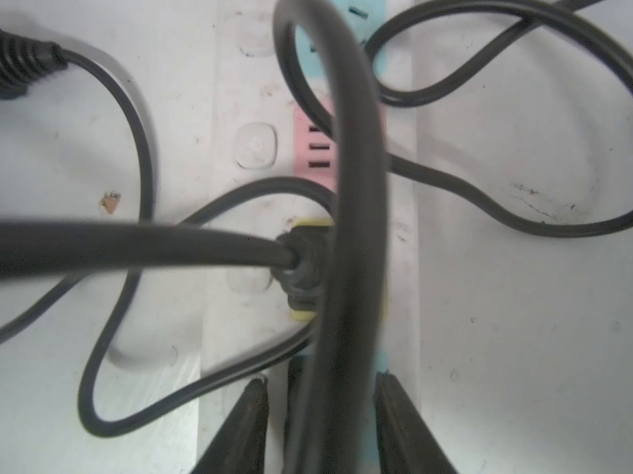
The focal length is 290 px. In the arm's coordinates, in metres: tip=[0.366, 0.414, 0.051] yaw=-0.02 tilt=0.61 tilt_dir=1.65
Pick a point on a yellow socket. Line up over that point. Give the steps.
Yellow socket: pixel (310, 223)
Where the gripper would land: (311, 388)
Gap right in the image ≈ 0.000 m
Gap up in the image ≈ 0.052 m
Image right, in the arm's axes = (cos(yaw), sin(yaw)) = (cos(-0.02), sin(-0.02)) = (1.000, -0.020)
Image up, in the arm's axes = (-sin(yaw), cos(yaw)) = (0.020, 1.000)
Move = gap right × image right + gap up × image up = 0.000 × (1.000, -0.020) + 0.052 × (0.020, 1.000) = (0.001, 0.052) m
Goal = tip + move = (0.366, 0.414) + (0.001, 0.052) = (0.367, 0.466) m
Distance to move = √(0.001² + 0.052²) = 0.052 m
Lined up before the move (within 0.02 m)? 0.052 ≥ 0.02, so no
